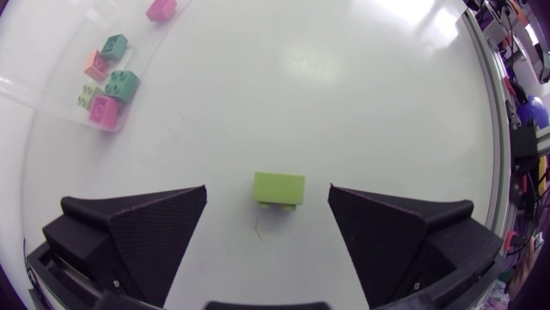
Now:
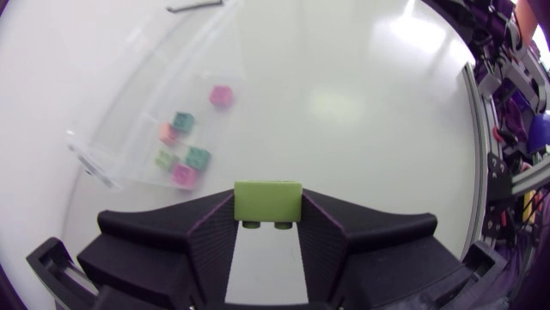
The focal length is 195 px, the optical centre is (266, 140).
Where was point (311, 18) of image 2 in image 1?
out of view
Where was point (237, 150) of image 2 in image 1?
[173, 70]
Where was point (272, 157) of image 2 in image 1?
[220, 72]
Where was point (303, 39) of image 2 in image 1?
out of view
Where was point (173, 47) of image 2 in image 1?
out of view
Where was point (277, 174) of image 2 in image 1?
[225, 95]
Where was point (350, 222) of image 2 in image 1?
on the gripper
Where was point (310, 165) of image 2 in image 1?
[278, 81]
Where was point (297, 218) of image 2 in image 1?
on the gripper
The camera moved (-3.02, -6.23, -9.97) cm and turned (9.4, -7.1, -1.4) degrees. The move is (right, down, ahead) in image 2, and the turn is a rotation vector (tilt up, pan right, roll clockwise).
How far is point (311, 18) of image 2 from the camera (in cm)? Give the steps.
Match in image 1: out of view, so can't triangulate
Depth ≈ 43.1 cm
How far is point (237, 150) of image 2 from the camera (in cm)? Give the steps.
Match in image 1: (173, 70)
Lens distortion: too large to triangulate
Depth ≈ 30.7 cm
